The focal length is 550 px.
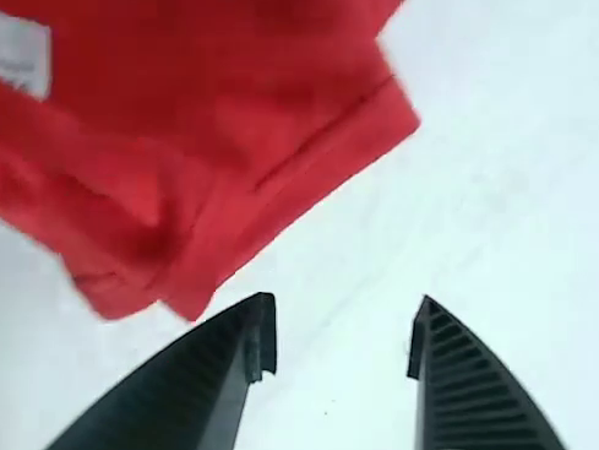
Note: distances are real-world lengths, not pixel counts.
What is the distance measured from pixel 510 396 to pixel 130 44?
0.153 metres

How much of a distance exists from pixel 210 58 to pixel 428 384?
12.9cm

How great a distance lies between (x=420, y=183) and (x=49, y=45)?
13.7cm

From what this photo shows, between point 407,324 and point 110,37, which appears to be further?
point 407,324

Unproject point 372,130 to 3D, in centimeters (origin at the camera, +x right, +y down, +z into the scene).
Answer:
(2.5, -3.2, 18.8)

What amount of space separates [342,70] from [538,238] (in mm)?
108

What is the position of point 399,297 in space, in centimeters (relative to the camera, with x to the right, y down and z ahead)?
(4.1, 2.9, 22.3)

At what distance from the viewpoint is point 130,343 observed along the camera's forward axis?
213 mm

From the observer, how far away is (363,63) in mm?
182

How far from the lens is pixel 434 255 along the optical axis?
0.220 metres

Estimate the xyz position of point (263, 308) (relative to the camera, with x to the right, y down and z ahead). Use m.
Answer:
(-0.008, 0.019, 0.127)

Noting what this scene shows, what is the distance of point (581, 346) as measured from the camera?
0.786 feet

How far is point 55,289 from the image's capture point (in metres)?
0.204

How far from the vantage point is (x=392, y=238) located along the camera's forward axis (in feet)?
0.709

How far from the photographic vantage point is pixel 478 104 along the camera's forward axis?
8.08 inches

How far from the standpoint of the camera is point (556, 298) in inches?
9.13

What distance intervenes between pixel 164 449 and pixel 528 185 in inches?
7.11

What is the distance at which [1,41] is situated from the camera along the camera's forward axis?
0.176 metres

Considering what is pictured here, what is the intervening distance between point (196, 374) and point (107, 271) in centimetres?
10.2

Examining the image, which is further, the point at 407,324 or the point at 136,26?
the point at 407,324
